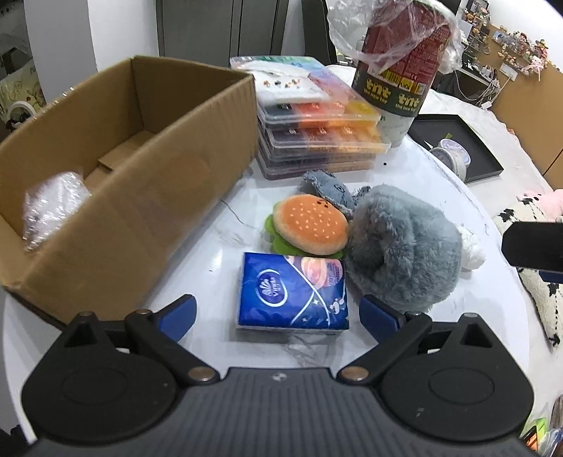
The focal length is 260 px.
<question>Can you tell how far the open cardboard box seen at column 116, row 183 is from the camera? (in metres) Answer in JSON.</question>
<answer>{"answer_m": 0.100}</answer>
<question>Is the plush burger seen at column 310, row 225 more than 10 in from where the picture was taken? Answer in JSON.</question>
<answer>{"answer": false}</answer>
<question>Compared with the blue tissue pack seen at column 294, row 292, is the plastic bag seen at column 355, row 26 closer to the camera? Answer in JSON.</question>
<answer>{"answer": false}</answer>
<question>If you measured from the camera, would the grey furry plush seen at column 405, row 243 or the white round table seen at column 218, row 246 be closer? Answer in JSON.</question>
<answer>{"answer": "grey furry plush"}</answer>
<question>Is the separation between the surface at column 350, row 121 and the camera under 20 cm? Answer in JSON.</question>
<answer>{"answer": false}</answer>
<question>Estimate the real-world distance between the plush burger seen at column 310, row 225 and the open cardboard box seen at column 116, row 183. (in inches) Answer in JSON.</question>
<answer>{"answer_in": 5.1}</answer>
